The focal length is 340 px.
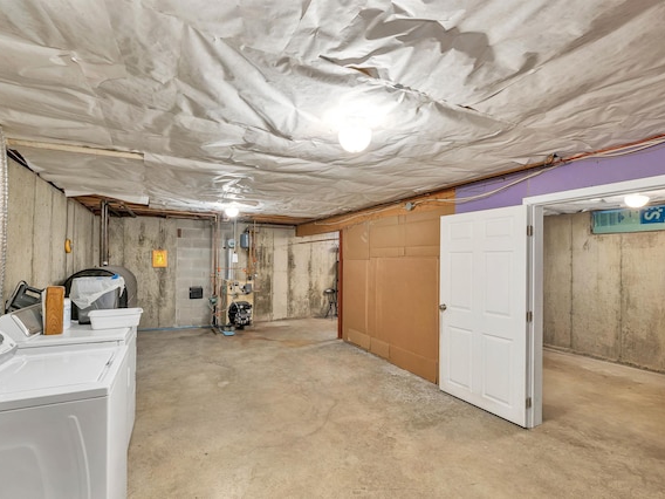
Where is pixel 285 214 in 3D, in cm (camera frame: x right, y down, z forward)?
(-89, -64, 636)

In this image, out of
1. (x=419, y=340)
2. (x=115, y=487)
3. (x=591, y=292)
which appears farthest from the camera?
(x=591, y=292)

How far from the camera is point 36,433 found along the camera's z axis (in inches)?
54.4

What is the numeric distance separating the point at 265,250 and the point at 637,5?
22.9 feet

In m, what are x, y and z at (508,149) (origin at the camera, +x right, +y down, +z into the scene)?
(1.29, -0.74, 2.58)

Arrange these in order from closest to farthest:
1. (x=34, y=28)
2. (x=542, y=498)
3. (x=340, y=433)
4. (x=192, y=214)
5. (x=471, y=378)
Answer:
(x=34, y=28)
(x=542, y=498)
(x=340, y=433)
(x=471, y=378)
(x=192, y=214)

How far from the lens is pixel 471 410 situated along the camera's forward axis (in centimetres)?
336

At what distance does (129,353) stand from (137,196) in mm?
2553

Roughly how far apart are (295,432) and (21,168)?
3.25 m

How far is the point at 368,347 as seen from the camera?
5359 millimetres

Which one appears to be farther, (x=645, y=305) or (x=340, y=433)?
(x=645, y=305)

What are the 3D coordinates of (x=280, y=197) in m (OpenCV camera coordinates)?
(-0.69, -0.68, 4.50)

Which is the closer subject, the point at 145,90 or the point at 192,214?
the point at 145,90

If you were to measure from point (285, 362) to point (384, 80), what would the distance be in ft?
13.2

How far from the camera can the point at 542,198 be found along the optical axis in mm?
2966

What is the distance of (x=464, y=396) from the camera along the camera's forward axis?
3562 mm

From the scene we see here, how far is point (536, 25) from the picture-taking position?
4.03ft

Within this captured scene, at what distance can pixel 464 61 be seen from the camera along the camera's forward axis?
4.69 ft

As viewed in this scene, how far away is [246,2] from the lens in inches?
42.4

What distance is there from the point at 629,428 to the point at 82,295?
15.8ft

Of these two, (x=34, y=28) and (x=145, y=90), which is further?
(x=145, y=90)

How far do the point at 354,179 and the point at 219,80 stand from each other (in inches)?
83.1

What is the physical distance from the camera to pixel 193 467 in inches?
93.3
